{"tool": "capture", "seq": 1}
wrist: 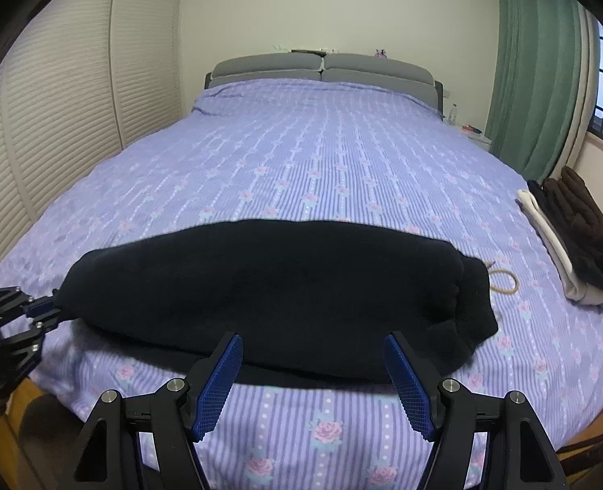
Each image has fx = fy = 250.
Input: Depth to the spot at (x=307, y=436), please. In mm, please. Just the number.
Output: 159
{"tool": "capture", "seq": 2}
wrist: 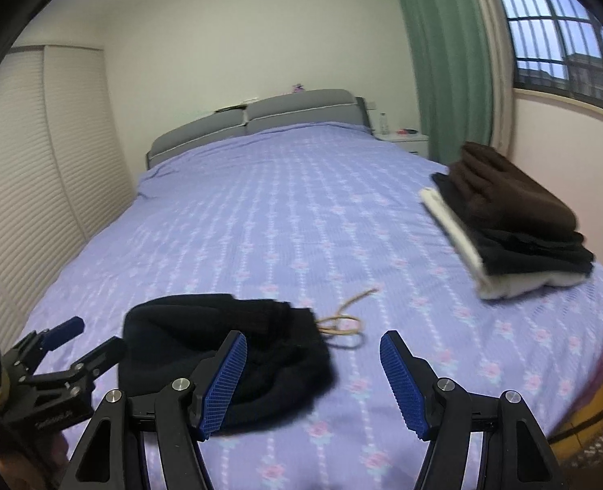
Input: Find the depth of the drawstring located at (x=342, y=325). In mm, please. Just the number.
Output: 295
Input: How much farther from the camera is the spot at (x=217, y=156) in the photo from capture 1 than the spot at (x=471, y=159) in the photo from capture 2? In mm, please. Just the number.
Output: 218
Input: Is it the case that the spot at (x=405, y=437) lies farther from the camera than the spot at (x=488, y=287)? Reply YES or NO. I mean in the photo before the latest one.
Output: NO.
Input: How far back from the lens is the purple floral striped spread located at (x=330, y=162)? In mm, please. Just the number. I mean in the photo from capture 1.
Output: 508
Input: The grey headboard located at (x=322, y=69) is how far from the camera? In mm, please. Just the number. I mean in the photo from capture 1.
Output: 1629
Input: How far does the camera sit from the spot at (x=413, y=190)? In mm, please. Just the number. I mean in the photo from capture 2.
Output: 625
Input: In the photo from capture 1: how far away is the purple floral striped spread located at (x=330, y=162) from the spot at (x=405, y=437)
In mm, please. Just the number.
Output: 490
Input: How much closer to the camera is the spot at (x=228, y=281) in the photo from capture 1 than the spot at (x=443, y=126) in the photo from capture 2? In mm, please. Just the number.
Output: 1474
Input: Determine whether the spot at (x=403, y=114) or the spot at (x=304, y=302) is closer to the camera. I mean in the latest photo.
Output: spot at (x=304, y=302)
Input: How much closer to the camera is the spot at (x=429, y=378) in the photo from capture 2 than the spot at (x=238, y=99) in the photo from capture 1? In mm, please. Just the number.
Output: 1265
